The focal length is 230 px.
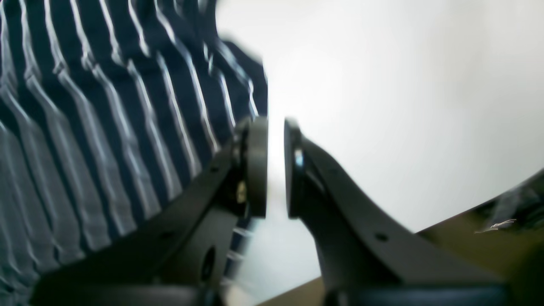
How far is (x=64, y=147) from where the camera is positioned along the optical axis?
22.6 centimetres

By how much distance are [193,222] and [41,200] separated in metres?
0.263

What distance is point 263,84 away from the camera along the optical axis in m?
0.265

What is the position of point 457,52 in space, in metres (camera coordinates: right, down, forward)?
(0.258, -0.140, 0.321)

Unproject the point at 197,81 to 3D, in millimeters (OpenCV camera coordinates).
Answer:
(-80, -77, 250)

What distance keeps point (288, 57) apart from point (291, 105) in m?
0.056

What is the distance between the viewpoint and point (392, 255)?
0.050 m

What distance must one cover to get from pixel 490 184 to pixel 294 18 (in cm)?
35.4

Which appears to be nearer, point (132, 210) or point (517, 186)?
point (132, 210)

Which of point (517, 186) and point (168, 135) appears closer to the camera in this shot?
point (168, 135)

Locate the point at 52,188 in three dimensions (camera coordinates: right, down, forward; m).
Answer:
(-0.215, 0.035, 0.225)

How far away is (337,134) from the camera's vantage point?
0.281m

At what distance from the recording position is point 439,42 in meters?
0.316

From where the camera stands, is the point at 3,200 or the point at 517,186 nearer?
the point at 3,200

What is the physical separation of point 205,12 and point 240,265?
0.916 ft

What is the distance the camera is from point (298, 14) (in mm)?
275

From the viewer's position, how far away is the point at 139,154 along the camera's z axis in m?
0.237

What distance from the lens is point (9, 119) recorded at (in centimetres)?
21.8

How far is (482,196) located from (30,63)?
55.8cm

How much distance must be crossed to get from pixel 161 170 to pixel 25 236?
0.141 m

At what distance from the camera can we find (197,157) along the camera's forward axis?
0.247 meters
